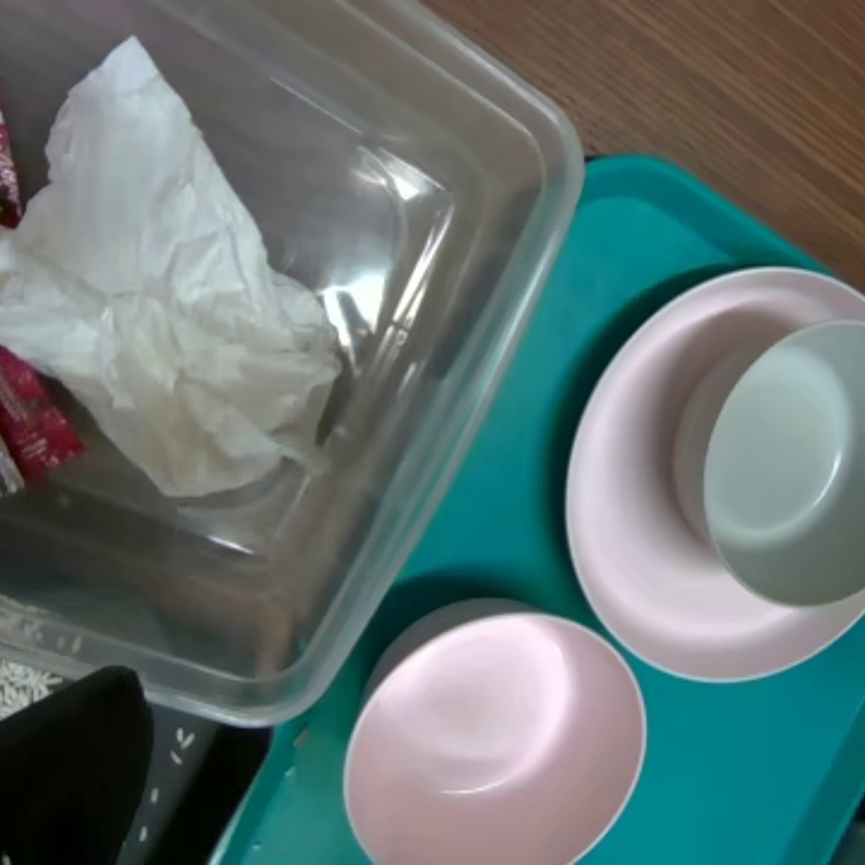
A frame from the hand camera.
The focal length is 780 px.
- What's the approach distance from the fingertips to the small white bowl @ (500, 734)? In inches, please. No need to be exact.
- About 7 in along the axis.
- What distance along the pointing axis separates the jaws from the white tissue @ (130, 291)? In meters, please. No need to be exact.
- Something like 0.16 m.
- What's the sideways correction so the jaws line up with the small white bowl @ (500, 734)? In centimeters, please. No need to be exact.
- Approximately 1 cm to the left.
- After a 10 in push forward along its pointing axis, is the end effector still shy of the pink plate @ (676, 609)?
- no
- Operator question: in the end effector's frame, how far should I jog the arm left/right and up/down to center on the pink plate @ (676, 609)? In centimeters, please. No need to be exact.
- Shift 7 cm to the right and 16 cm down.
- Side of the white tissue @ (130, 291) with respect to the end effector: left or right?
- Left for the white tissue @ (130, 291).
